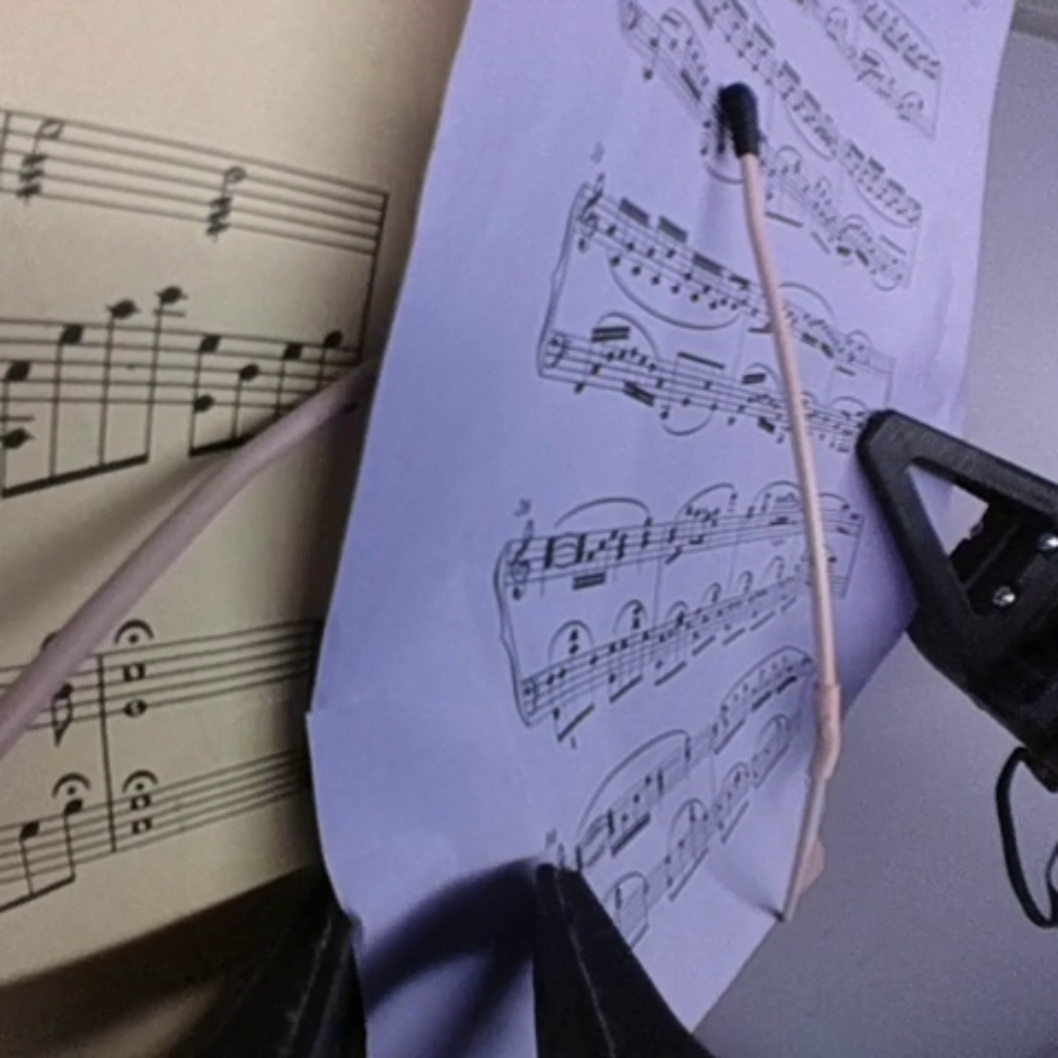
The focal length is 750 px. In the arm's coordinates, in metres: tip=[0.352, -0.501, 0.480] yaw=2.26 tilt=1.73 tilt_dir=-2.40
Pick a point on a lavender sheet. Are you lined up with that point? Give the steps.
Lavender sheet: pixel (631, 552)
Going straight down, the gripper lands at: (450, 899)
Gap right in the picture ≈ 0.011 m
Gap up in the picture ≈ 0.027 m
Picture right, in the arm's axes = (cos(yaw), sin(yaw)) = (cos(2.26), sin(2.26)) = (-0.636, 0.772)
Picture up, in the arm's axes = (-sin(yaw), cos(yaw)) = (-0.772, -0.636)
Move = gap right * picture right + gap up * picture up = 0.011 * (-0.636, 0.772) + 0.027 * (-0.772, -0.636) = (-0.028, -0.009) m
Target = tip + move = (0.352, -0.501) + (-0.028, -0.009) = (0.324, -0.510) m
Distance to move = sqrt((-0.028)^2 + (-0.009)^2) = 0.029 m
Lined up (within 0.02 m)? 0.029 >= 0.02, so no
